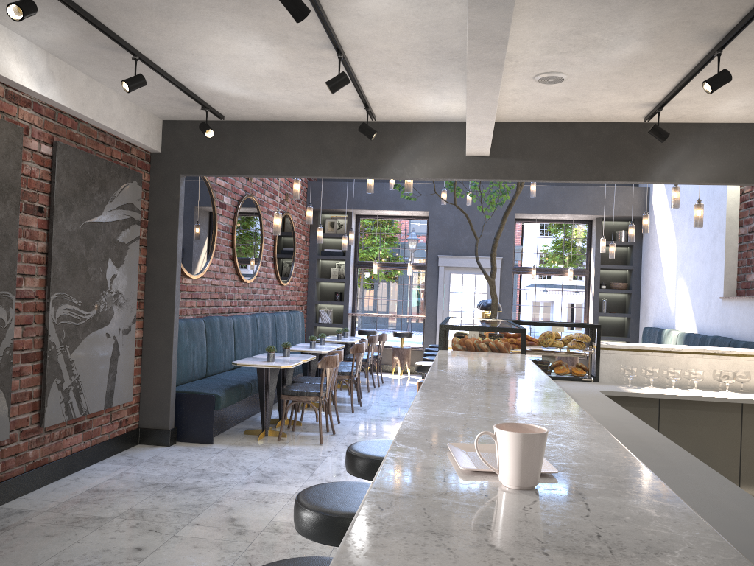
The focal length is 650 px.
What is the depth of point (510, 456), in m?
1.15
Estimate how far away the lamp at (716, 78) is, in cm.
381.4
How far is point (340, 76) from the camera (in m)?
4.07
